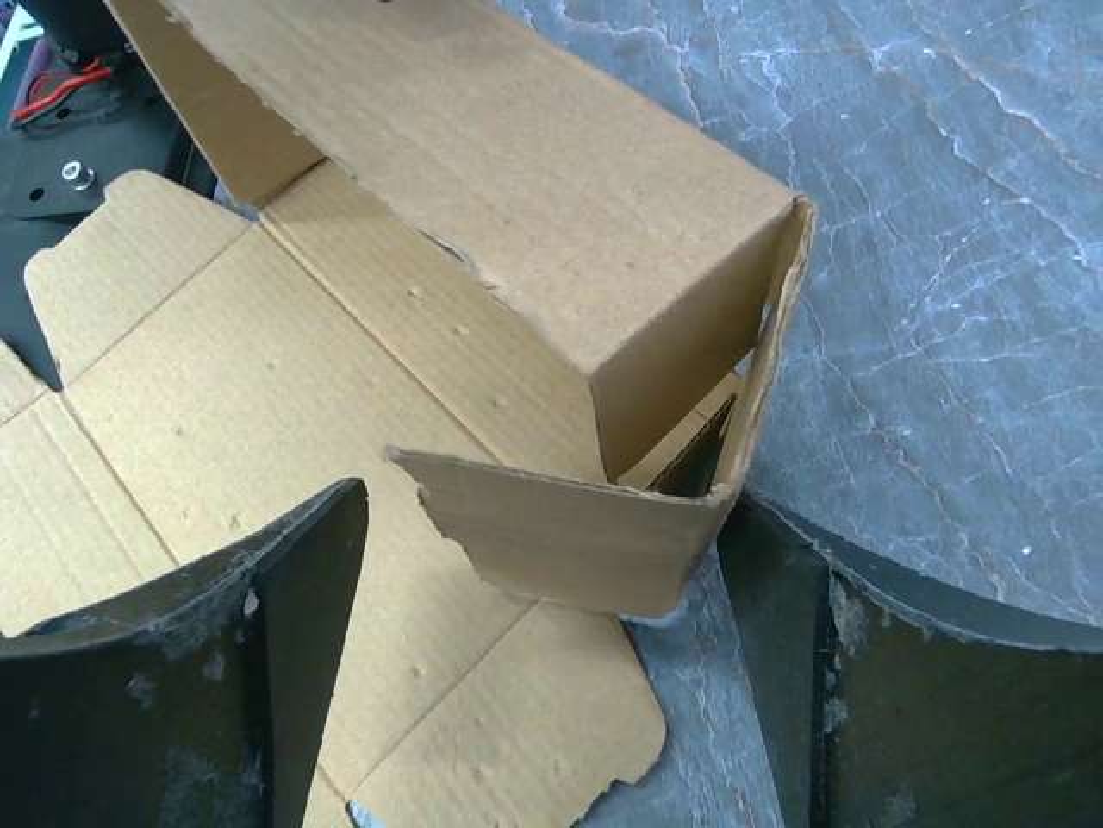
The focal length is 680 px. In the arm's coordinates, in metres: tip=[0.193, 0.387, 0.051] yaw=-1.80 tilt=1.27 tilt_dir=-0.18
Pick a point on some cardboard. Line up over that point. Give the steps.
Cardboard: at (510, 297)
Going straight down, the gripper lands at: (561, 534)
Gap right in the image ≈ 0.005 m (as if seen from straight overhead; perspective puts the point's pixel left of the landing spot)
Gap up in the image ≈ 0.017 m
Image right, in the arm's axes = (cos(yaw), sin(yaw)) = (cos(-1.80), sin(-1.80)) = (-0.227, -0.974)
Image up, in the arm's axes = (-sin(yaw), cos(yaw)) = (0.974, -0.227)
Move = gap right × image right + gap up × image up = 0.005 × (-0.227, -0.974) + 0.017 × (0.974, -0.227) = (0.015, -0.009) m
Goal = tip + move = (0.193, 0.387) + (0.015, -0.009) = (0.208, 0.378) m
Length of the move = √(0.015² + (-0.009)²) = 0.017 m
Lined up already (within 0.02 m)? 0.017 < 0.02, so yes
